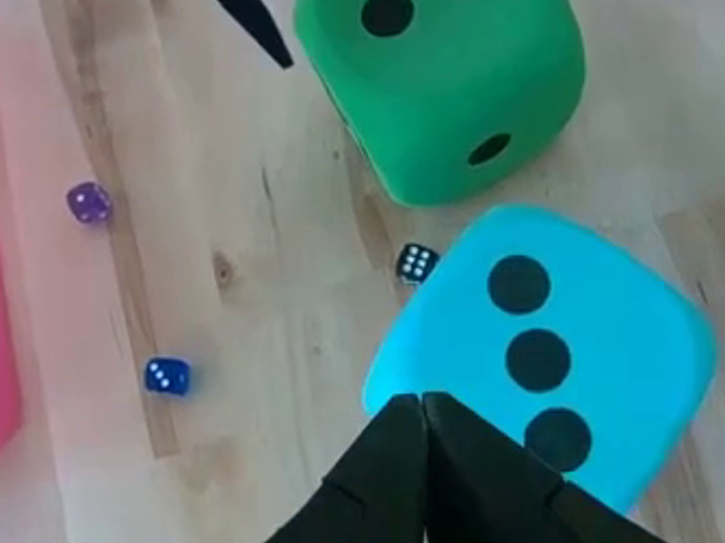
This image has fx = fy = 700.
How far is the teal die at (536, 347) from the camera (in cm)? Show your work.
Actual span ≈ 7.9 cm
Edges: (413, 293), (690, 416)
Span in pixels = √((690 − 413)² + (416 − 293)²) = 303 px
Distance from the camera = focal length × actual span / span in pixels = 700 × 7.9 / 303 = 18.3 cm
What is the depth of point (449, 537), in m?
0.086
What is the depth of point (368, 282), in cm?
28.4
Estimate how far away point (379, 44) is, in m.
0.218
